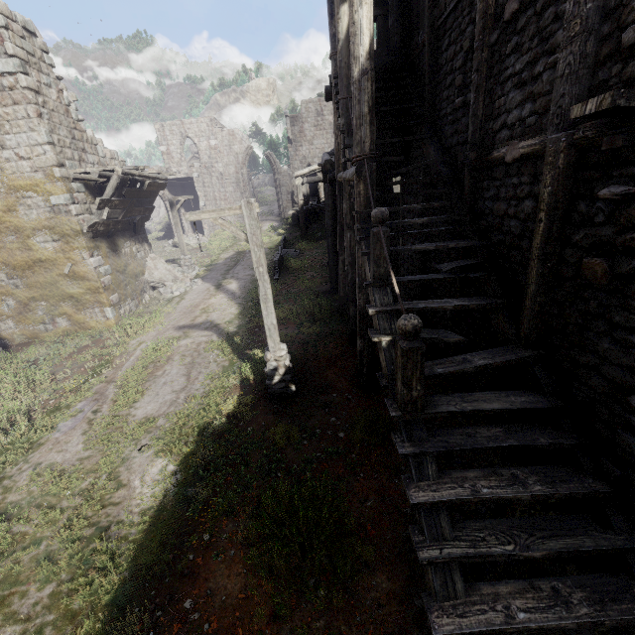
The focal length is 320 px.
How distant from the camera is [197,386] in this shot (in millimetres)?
8898

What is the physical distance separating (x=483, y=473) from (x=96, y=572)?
222 inches

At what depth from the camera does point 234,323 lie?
12.7 metres

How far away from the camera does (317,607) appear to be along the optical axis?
3857 millimetres

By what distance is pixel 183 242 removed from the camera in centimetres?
1981

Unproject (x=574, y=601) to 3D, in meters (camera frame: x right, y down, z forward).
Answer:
(2.56, 2.83, 3.16)

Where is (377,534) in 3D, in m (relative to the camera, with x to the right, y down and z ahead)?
(0.90, 3.26, 4.77)

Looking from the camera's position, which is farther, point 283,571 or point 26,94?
point 26,94

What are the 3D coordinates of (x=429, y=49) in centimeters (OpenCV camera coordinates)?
(262, -630, 745)

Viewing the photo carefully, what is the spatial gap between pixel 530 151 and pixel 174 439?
826cm

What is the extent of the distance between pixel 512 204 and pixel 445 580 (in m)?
5.09

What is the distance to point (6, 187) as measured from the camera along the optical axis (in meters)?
11.8

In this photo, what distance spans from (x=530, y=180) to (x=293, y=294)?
37.5 ft

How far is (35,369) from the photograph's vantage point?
11367mm

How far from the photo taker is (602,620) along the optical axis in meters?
3.01

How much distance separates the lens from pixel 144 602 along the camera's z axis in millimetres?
4324

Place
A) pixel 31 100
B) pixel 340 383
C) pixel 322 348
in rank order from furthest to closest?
pixel 31 100 → pixel 322 348 → pixel 340 383

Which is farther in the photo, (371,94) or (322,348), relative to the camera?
(322,348)

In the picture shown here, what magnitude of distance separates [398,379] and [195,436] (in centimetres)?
523

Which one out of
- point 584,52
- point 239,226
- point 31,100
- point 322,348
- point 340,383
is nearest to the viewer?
point 584,52

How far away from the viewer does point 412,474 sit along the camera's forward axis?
393 centimetres

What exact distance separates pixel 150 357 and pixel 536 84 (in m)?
11.7

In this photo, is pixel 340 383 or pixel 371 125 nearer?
pixel 371 125
